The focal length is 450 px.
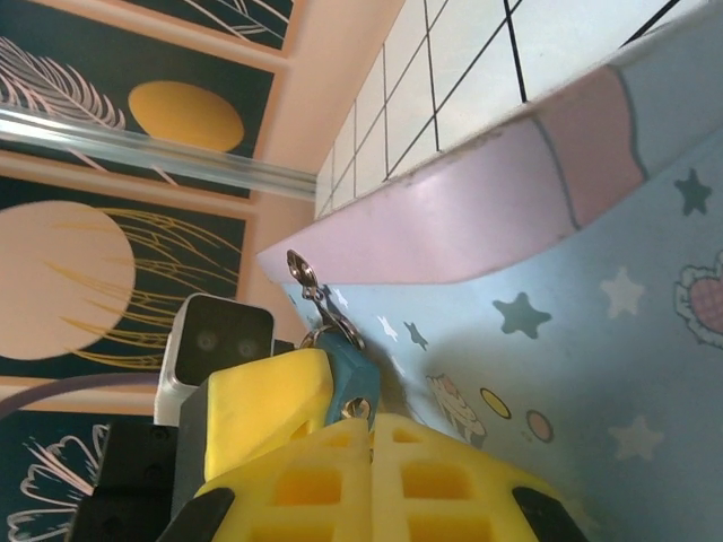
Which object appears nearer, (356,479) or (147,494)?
(356,479)

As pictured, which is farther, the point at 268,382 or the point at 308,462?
the point at 268,382

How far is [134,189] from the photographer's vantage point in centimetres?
76.3

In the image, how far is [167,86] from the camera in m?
0.666

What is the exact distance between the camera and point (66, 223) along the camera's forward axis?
70.3 centimetres

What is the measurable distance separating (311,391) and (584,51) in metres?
0.225

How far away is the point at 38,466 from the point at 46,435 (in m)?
0.039

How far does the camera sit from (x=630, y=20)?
20.3cm

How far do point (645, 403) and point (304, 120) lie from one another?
0.730 meters

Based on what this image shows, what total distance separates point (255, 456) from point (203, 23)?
0.620 metres

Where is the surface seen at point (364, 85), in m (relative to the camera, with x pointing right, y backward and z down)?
(0.004, -0.602, -0.258)

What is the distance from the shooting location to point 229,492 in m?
0.063

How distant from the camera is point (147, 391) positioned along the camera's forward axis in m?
0.661

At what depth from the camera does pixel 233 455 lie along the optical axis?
104 millimetres

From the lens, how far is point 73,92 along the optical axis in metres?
0.675

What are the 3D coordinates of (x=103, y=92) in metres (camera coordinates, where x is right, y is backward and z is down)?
(-0.394, -0.675, -0.281)
